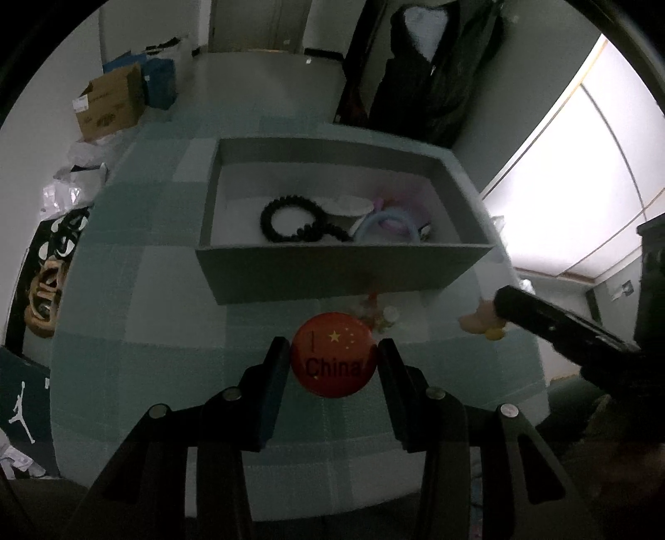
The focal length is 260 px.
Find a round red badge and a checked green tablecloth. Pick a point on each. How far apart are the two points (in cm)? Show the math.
Round red badge: pixel (333, 360), depth ~ 11.3 cm
Checked green tablecloth: pixel (166, 312), depth ~ 14.1 cm
Difference in the image plane ~ 11.0 cm
Depth difference = 14.1 - 11.3 = 2.8 cm
Distance = sqrt(difference in the image plane**2 + depth difference**2) = sqrt(11.0**2 + 2.8**2) = 11.4 cm
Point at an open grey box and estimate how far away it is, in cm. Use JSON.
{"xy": [332, 270], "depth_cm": 13.9}
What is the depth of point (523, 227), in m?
0.499
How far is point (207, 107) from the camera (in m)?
0.907
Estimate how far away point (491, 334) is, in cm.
12.8
